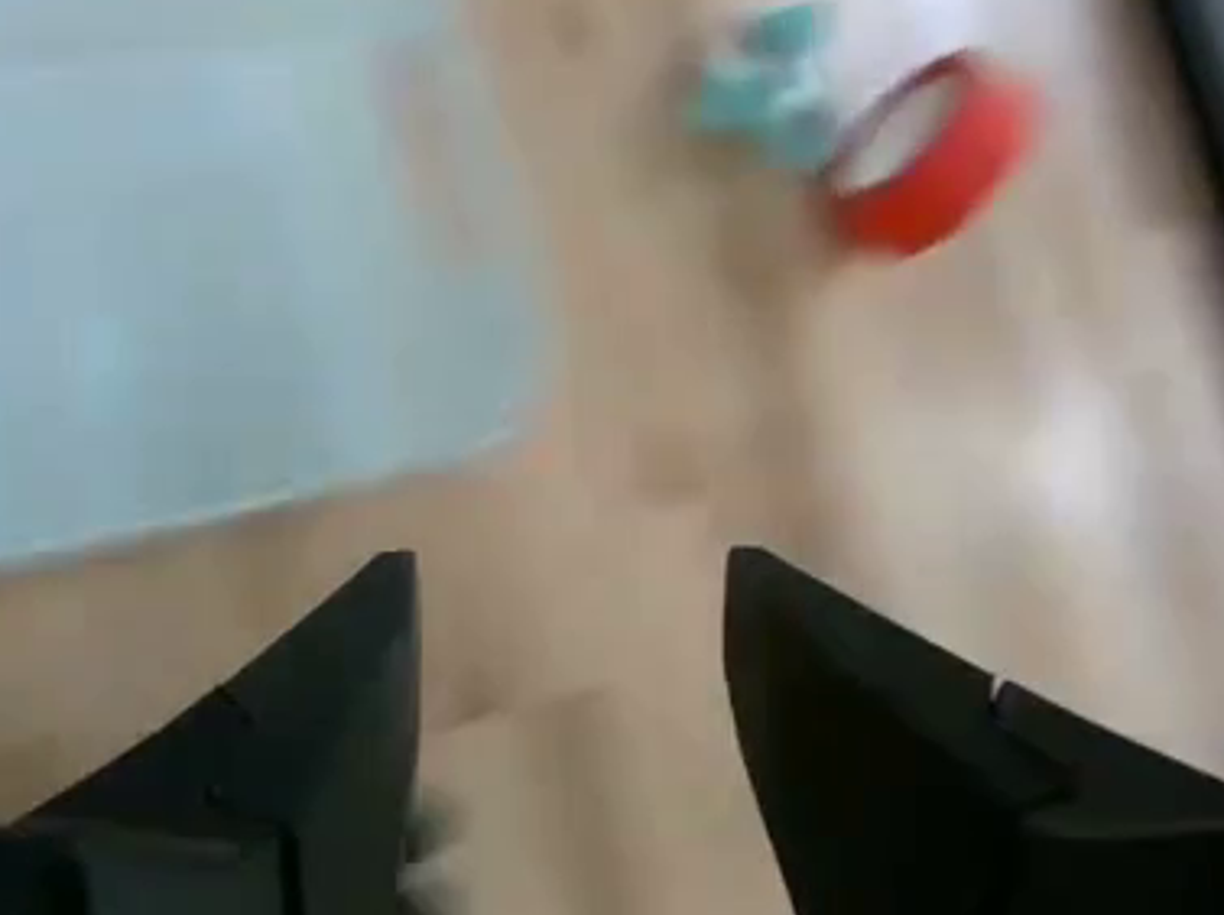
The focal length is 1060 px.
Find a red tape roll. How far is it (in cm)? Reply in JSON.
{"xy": [930, 157], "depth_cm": 31.9}
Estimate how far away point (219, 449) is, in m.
0.26
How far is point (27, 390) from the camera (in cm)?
24.6
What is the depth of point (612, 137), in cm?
33.0
